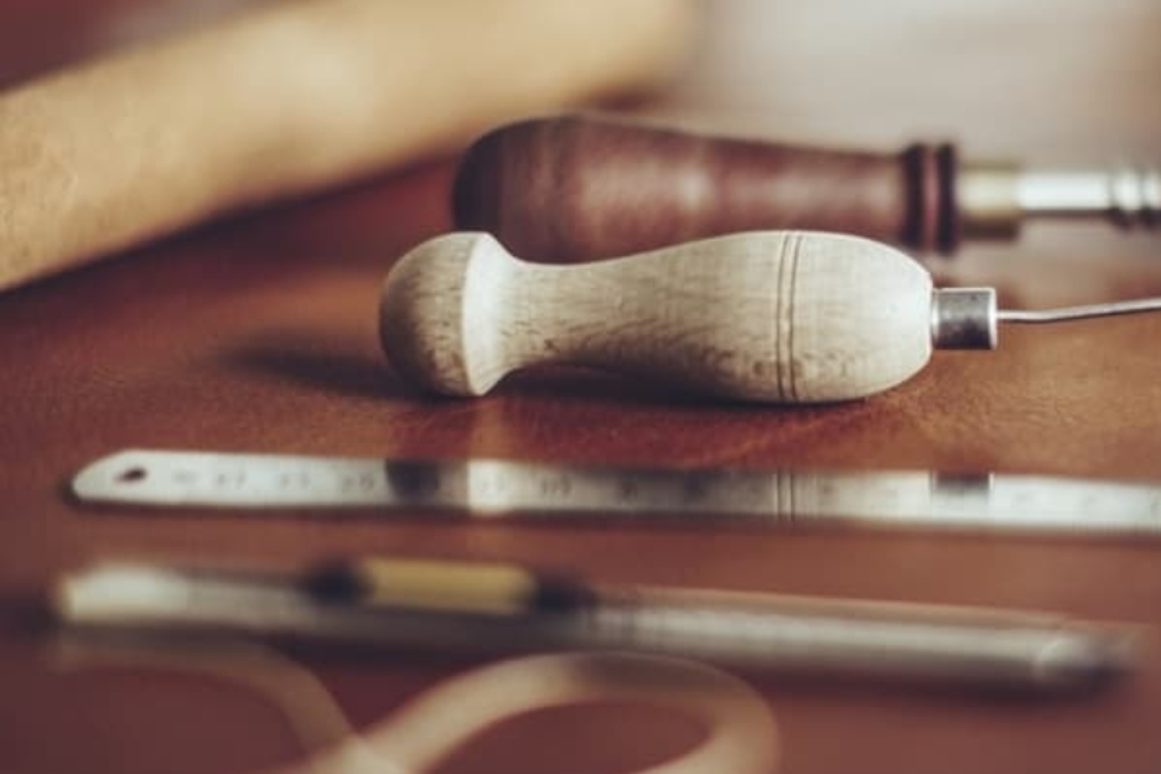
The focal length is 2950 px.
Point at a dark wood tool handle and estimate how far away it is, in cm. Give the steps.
Location: (689, 188)
Endpoints: (454, 185), (950, 192)
Size in pixels = sqrt((950 - 454)^2 + (192 - 185)^2) = 496 px
True size ≈ 9.0 cm
Depth = focal length * true size / size in pixels = 2950 * 9.0 / 496 = 53.5 cm
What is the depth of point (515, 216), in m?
0.527
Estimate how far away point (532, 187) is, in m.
0.526
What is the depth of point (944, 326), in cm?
47.0
